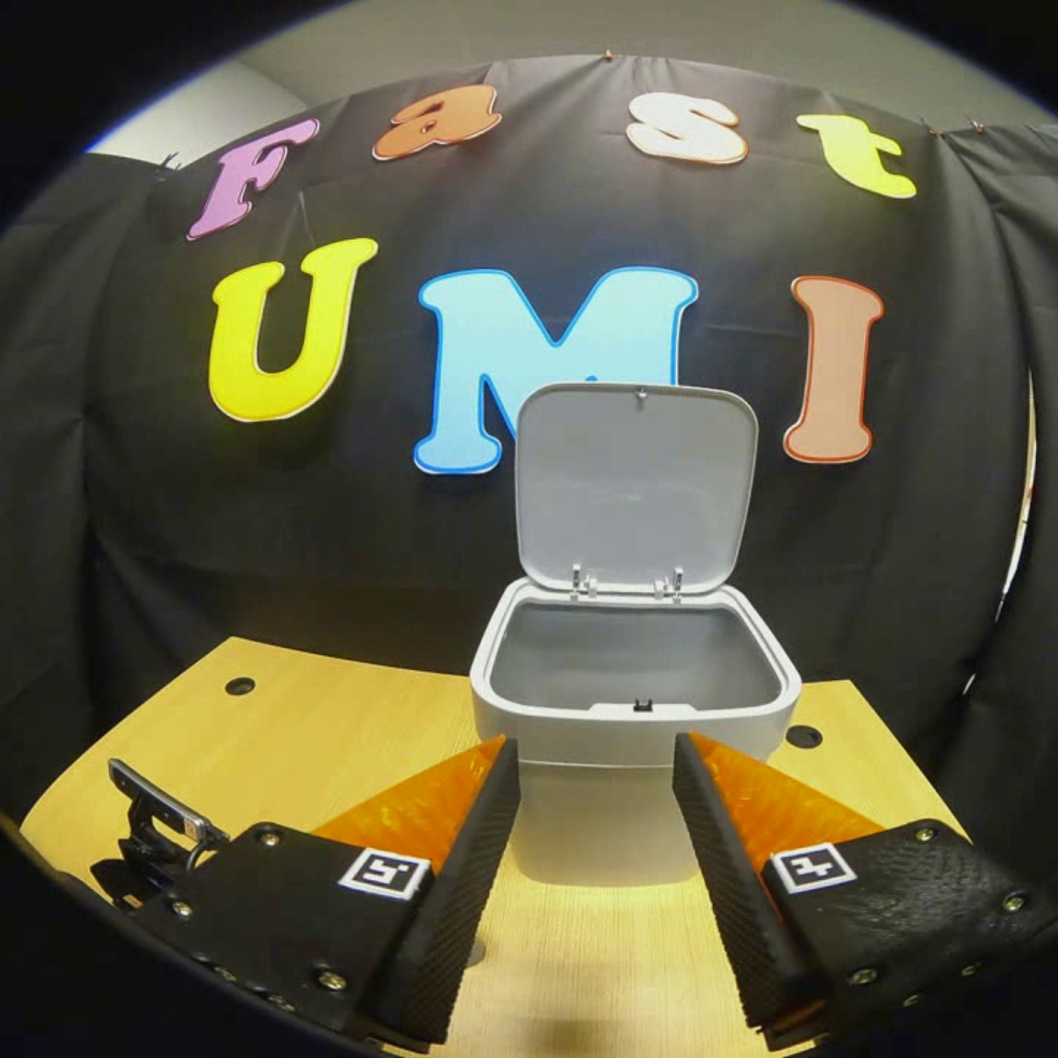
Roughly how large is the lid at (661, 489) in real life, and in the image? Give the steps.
Physical span ≈ 18.6 cm
Edge pixels: (514, 482), (748, 494)
Apparent span = sqrt((748 - 514)^2 + (494 - 482)^2) = 234 px
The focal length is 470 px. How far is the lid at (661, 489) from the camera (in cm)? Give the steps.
Distance = focal length * physical span / apparent span = 470 * 18.6 / 234 = 37.4 cm
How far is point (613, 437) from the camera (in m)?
0.346
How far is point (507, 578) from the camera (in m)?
0.593
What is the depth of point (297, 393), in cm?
49.4
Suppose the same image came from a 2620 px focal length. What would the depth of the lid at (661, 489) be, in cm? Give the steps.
Distance = focal length * physical span / apparent span = 2620 * 18.6 / 234 = 208.3 cm
